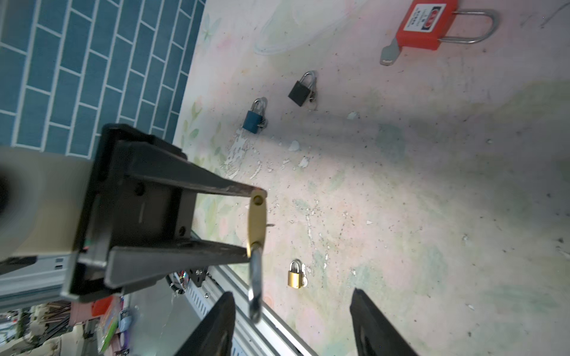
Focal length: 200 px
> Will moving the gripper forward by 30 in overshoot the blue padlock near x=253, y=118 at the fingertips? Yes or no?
yes
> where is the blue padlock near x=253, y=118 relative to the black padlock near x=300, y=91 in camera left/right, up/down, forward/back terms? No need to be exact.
left 3 in, down 1 in and forward 2 in
